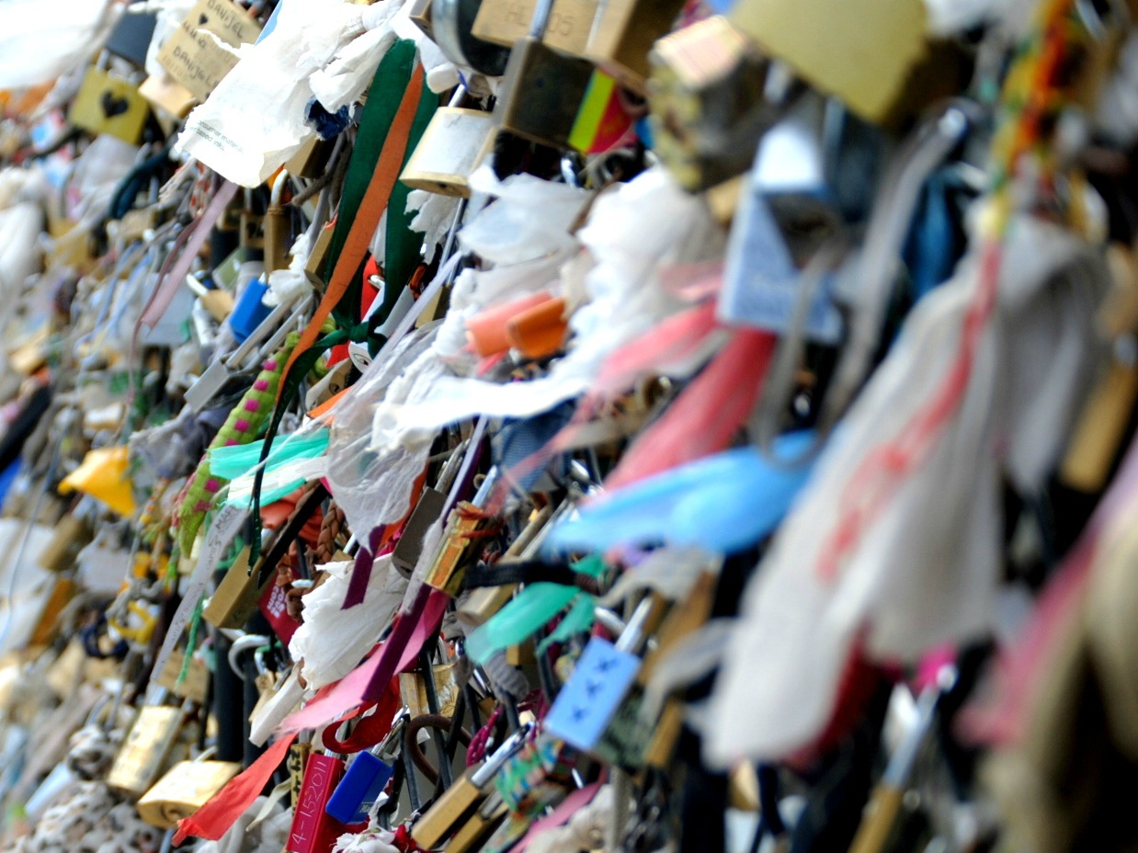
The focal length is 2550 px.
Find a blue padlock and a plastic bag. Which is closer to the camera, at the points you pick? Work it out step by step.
Blue padlock: pixel (597, 685), depth: about 91.4 cm
Plastic bag: pixel (693, 504), depth: about 79.6 cm
Depths: 79.6 < 91.4
Answer: plastic bag
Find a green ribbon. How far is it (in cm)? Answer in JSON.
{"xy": [398, 201], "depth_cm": 114.9}
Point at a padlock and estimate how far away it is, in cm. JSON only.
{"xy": [878, 826], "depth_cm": 79.9}
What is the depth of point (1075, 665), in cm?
70.6
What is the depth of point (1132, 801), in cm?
72.5
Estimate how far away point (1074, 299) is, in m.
0.75
